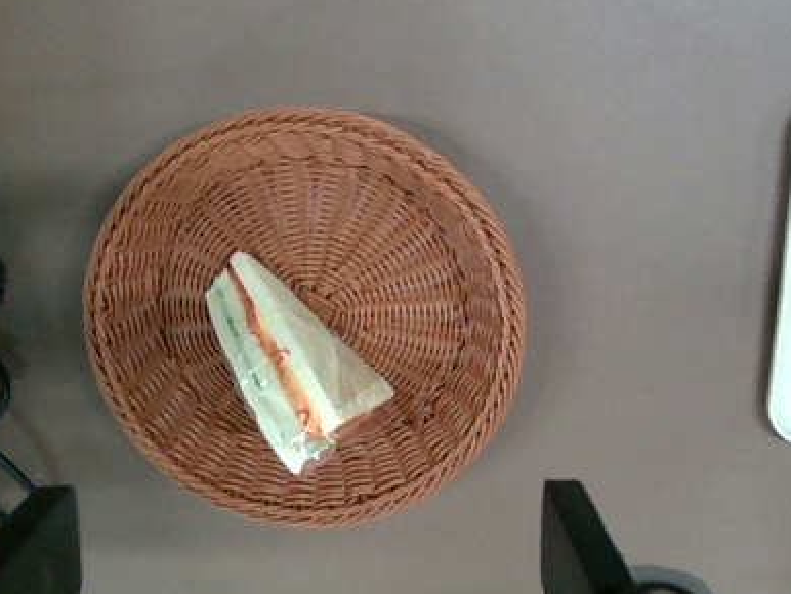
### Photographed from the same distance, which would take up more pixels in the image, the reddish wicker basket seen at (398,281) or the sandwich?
The reddish wicker basket

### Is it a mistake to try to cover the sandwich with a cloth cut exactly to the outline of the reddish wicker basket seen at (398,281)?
No

